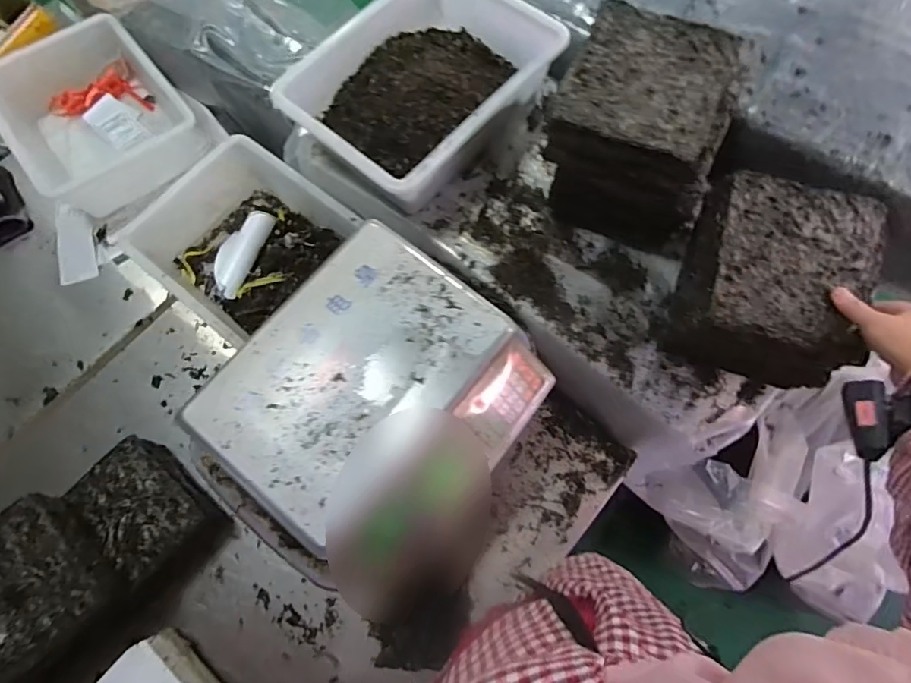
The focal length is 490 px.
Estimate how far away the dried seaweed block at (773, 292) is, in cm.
60.0
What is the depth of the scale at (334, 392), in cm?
57.7
